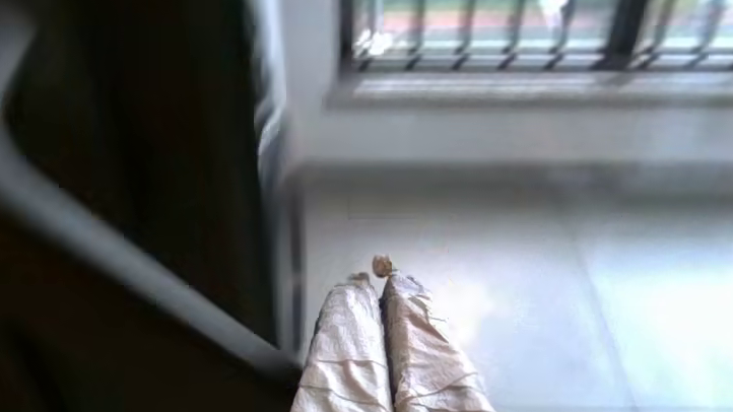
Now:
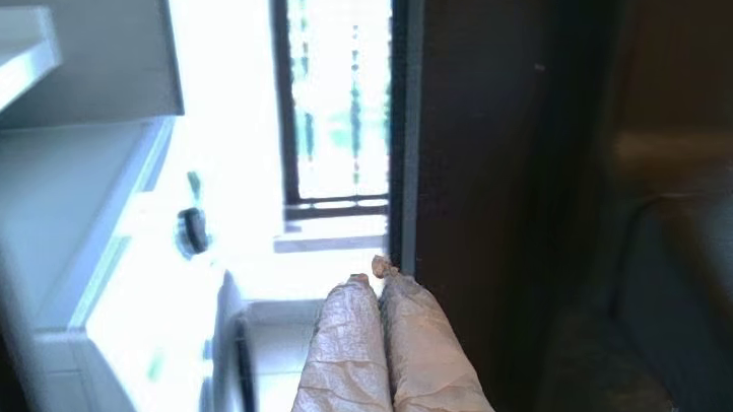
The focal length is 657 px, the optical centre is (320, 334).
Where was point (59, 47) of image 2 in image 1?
out of view
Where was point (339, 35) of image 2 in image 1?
out of view
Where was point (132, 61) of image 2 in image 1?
out of view
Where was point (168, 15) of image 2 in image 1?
out of view
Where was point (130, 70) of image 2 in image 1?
out of view
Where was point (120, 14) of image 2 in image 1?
out of view
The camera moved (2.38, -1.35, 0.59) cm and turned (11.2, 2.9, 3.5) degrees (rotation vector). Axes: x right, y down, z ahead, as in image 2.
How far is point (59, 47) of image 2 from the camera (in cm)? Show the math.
Match in image 1: out of view, so can't triangulate
Depth by eye ≈ 94.8 cm
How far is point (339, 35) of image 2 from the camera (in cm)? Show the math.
Match in image 1: out of view, so can't triangulate
Depth by eye ≈ 168.8 cm
